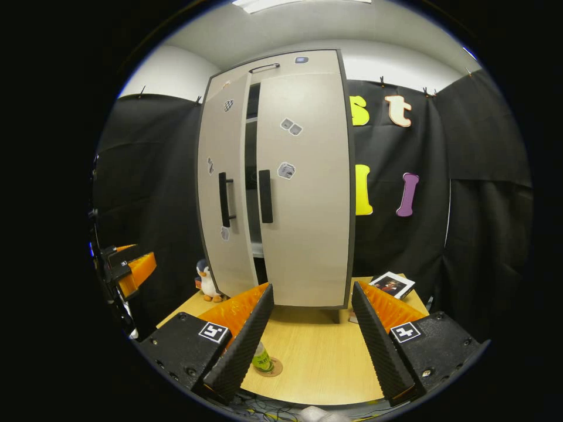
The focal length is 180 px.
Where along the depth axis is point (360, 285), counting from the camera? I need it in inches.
5.0 inches
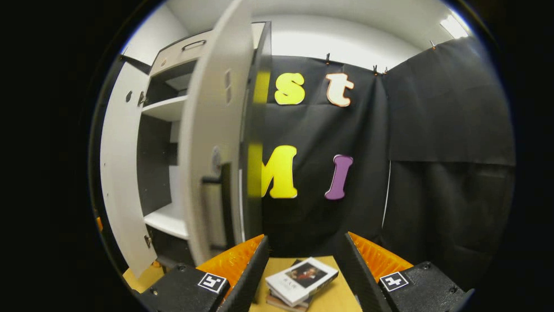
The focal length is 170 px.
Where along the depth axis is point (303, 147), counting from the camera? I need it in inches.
35.8 inches
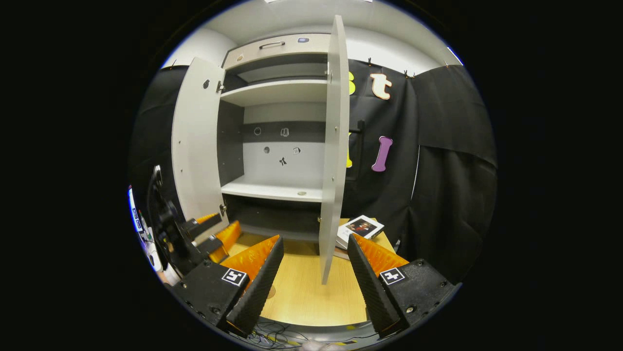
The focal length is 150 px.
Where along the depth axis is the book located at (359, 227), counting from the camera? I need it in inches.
26.1 inches
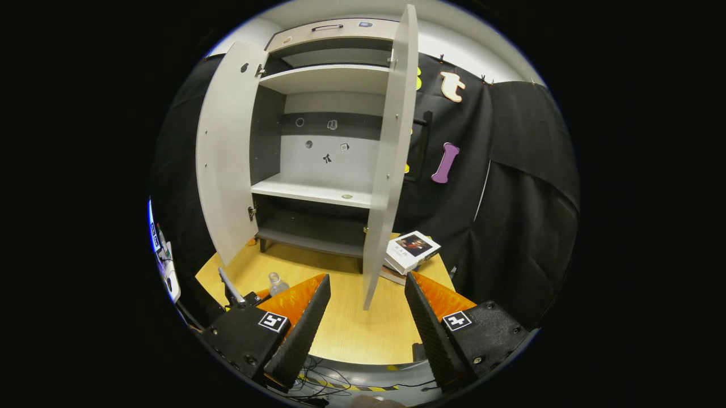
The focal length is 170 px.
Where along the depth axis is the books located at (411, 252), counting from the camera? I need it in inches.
25.1 inches
